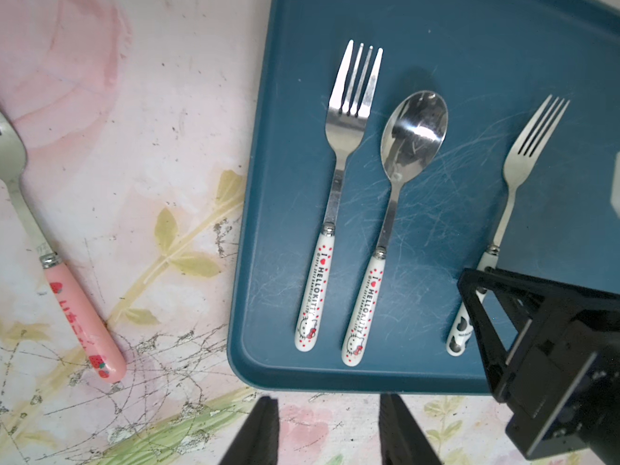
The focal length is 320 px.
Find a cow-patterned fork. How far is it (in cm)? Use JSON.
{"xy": [349, 111], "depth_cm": 17.7}
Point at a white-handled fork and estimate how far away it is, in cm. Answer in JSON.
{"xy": [527, 148], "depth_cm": 20.7}
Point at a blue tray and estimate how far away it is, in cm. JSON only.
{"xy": [483, 33], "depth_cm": 18.2}
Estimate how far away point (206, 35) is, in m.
0.161
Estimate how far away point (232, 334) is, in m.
0.209
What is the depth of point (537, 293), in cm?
17.3
